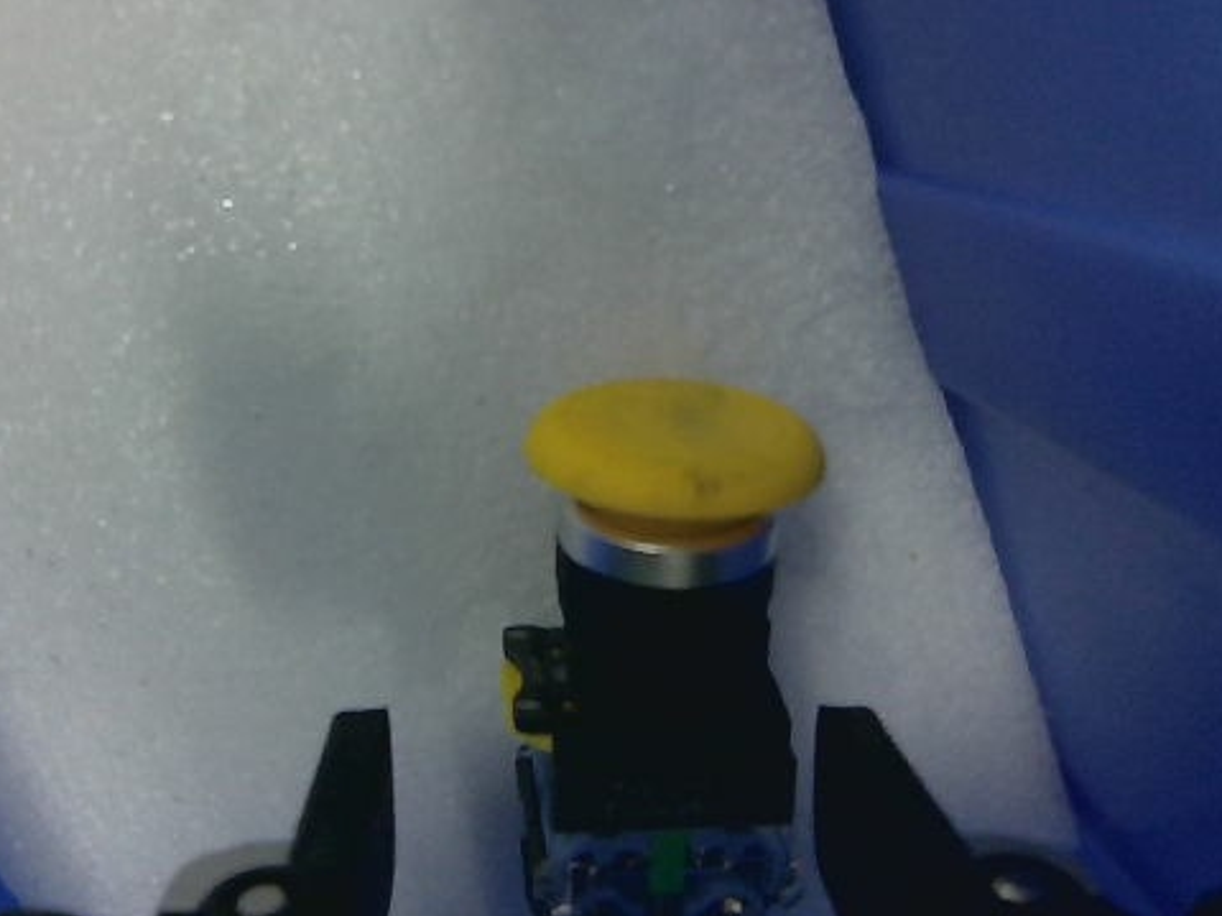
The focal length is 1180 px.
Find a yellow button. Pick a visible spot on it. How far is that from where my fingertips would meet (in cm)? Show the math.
Where the fingertips would meet: at (598, 773), depth ≈ 16.0 cm
Yellow button: at (649, 447), depth ≈ 14.9 cm
Ahead = object depth − fingertip depth = 14.9 − 16.0 = -1.1 cm
Right of the fingertips ≈ 0.5 cm
Down from the fingertips ≈ -4.5 cm
Straight-line distance = √(ahead² + right² + down²) = √((-1.1)² + 0.5² + (-4.5)²) = 4.7 cm
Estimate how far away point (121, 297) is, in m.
0.168
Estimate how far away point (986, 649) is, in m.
0.187
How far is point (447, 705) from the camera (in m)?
0.183
